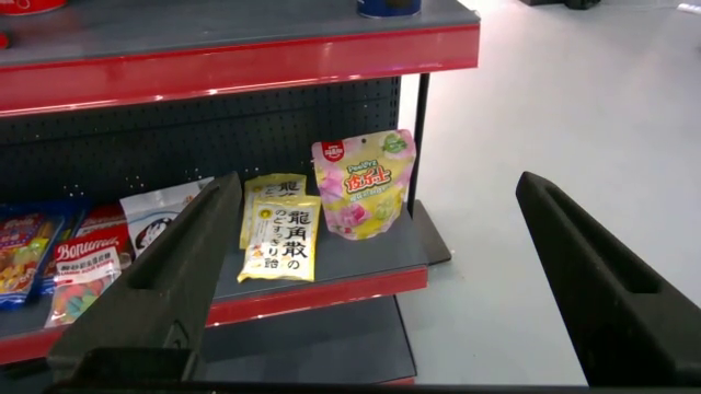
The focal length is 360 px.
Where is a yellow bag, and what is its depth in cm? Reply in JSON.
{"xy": [278, 236], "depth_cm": 67.3}
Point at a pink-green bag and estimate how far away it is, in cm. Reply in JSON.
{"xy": [365, 180], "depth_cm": 62.0}
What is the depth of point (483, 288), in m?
1.23
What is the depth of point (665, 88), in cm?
202.9
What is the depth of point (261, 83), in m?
0.32
